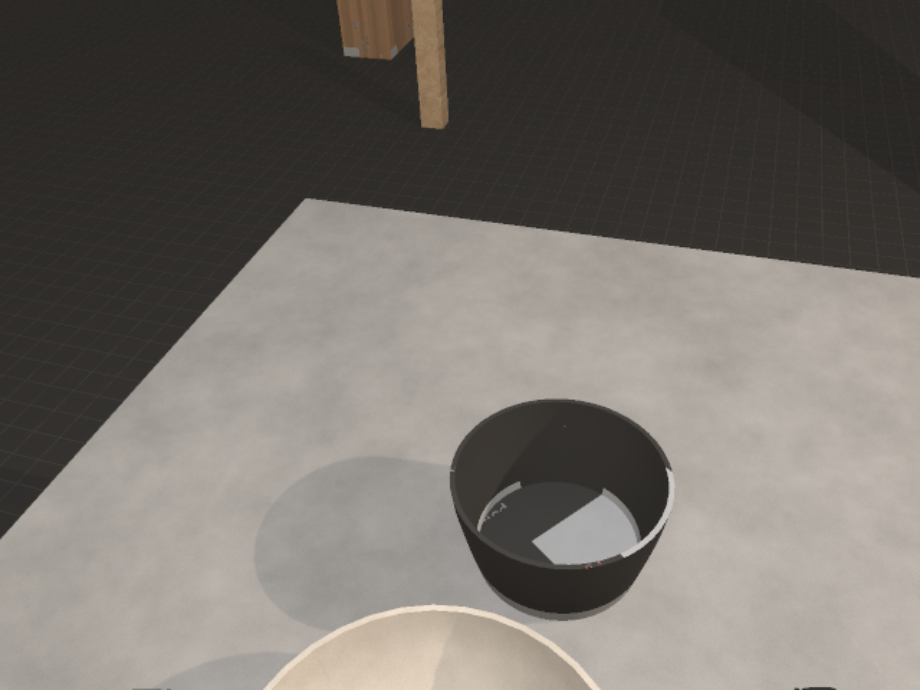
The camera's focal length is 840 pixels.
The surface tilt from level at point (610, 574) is 81 deg.
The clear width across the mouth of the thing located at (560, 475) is 109 mm.
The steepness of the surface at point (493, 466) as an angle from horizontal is 78 deg.
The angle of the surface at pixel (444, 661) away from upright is 40 deg.
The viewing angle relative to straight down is 50 deg.
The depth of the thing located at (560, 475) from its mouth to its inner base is 56 mm.
